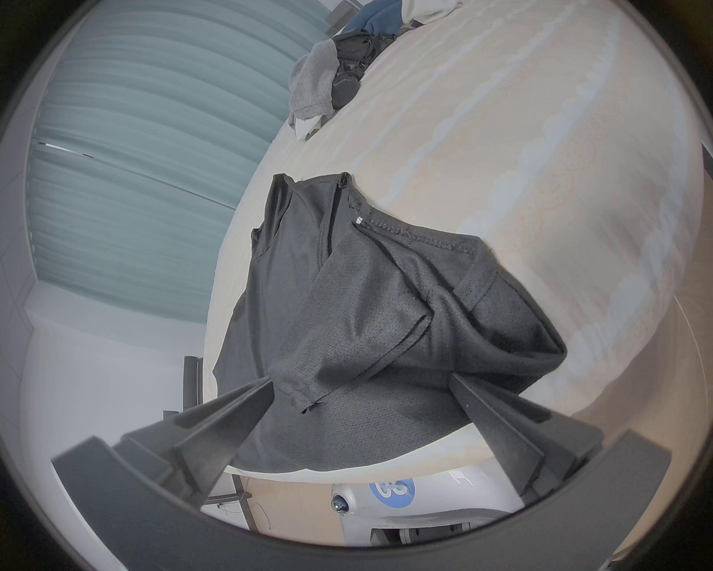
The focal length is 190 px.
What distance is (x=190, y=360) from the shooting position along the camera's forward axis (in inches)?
64.62

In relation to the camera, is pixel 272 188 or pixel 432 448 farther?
pixel 272 188

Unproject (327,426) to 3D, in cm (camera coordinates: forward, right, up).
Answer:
(12.6, -2.2, -10.7)

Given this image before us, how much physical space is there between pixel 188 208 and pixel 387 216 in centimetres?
183.7

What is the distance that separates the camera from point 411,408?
8.9 centimetres

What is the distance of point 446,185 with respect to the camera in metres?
0.105

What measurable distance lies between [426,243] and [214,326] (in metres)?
0.848

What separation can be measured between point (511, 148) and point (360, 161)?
14.3 centimetres

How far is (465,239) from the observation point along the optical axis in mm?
89

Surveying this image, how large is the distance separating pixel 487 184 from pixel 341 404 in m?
0.165

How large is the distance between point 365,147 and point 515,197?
0.167 m

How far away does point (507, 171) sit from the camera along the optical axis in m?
0.078

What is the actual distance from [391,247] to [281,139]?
0.877 metres

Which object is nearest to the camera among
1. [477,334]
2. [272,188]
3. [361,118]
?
[477,334]

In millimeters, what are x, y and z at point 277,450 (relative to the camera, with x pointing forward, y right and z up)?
(169, -89, -187)

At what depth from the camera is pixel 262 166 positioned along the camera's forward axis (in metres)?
0.805

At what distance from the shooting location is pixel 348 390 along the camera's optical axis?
0.120 metres

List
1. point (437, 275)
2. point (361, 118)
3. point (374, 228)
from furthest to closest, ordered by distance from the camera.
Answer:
point (361, 118) > point (374, 228) > point (437, 275)

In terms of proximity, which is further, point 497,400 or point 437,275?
point 437,275

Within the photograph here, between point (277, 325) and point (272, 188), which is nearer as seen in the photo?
point (277, 325)

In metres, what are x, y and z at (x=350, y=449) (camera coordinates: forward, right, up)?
(0.106, -0.004, -0.110)

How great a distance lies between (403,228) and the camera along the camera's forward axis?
0.386ft

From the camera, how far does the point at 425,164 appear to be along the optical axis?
0.395ft
